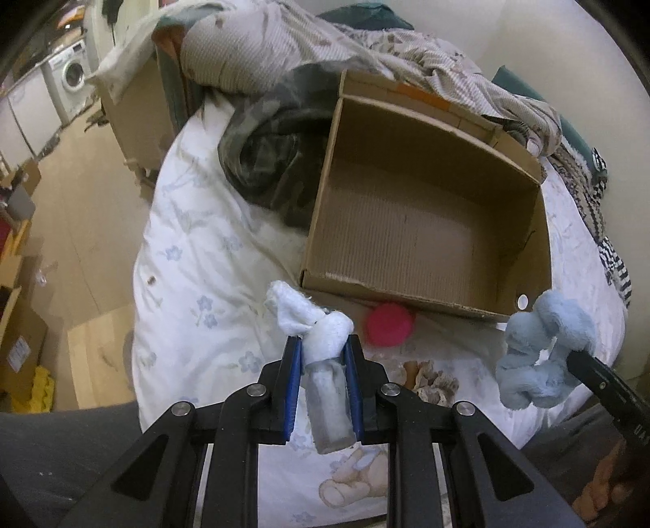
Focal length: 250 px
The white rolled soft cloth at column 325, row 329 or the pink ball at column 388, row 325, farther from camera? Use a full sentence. Of the pair the white rolled soft cloth at column 325, row 329 and the pink ball at column 388, row 325, the one farther out is the pink ball.
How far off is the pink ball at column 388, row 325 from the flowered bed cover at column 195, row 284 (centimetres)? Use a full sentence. The actual distance between the flowered bed cover at column 195, row 284 and the pink ball at column 388, row 325 is close to 19.8 cm.
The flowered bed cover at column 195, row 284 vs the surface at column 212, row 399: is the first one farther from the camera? Yes.
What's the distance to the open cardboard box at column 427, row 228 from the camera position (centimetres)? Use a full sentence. From the lens, the open cardboard box at column 427, row 228 is about 29.8 cm away.
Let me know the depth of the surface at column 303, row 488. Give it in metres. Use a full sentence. The range from the camera to the surface at column 303, row 488 is 0.170 m.
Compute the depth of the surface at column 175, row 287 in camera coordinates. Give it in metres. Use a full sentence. From where the picture was taken, the surface at column 175, row 287 is about 0.228 m away.
